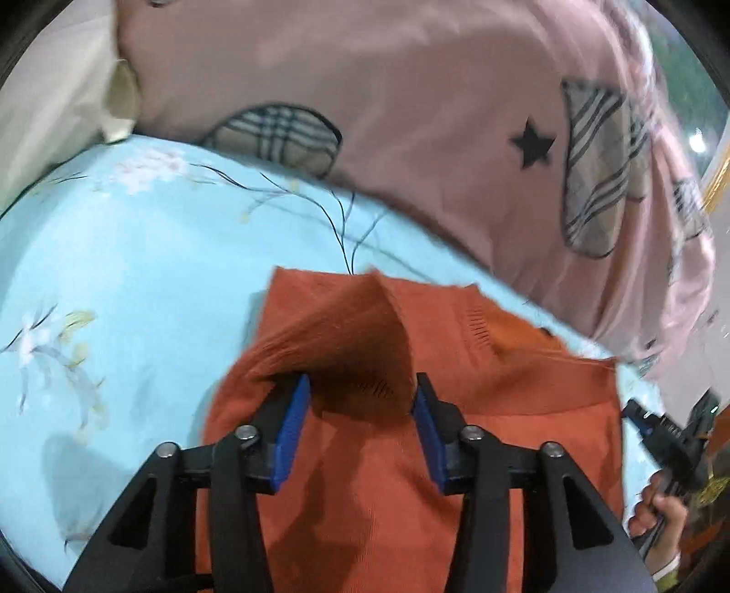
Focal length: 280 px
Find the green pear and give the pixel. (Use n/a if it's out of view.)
n/a
